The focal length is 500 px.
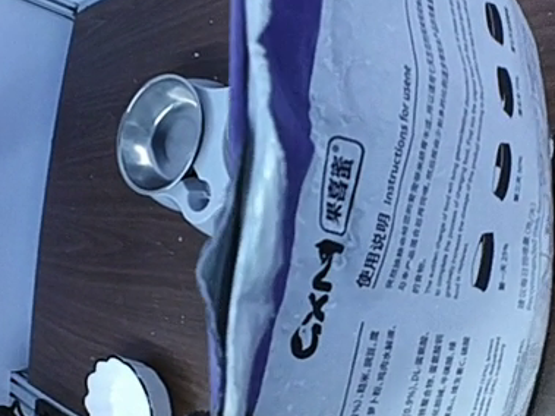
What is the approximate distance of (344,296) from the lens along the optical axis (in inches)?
4.63

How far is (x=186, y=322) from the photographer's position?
0.56m

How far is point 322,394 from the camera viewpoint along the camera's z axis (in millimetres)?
115

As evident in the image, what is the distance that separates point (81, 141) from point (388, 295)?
73.3 cm

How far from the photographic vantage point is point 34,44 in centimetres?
84.2

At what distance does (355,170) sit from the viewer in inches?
4.62

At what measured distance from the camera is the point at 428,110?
0.13 metres

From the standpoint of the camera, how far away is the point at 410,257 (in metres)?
0.13

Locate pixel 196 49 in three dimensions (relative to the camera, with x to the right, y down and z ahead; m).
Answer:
(-0.103, -0.207, 0.618)

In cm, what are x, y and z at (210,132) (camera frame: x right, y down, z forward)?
(-7.0, -7.8, 50.7)

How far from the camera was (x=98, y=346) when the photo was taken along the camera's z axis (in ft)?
2.16

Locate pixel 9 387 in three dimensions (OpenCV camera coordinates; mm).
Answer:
(-492, 352, 802)

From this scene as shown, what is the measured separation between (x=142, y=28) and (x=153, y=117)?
0.666 ft

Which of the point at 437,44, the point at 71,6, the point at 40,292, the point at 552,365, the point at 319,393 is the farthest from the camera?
the point at 71,6

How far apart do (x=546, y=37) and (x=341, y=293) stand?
0.36m

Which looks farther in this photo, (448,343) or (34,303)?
(34,303)

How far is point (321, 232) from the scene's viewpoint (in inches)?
4.40

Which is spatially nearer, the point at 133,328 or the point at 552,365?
the point at 552,365

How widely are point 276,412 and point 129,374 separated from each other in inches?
20.83

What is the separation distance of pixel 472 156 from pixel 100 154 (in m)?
0.66

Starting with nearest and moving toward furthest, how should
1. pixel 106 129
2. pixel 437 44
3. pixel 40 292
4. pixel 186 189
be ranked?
pixel 437 44
pixel 186 189
pixel 106 129
pixel 40 292

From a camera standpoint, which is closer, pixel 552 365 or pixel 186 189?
pixel 552 365

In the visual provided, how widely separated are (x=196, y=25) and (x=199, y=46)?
0.04m
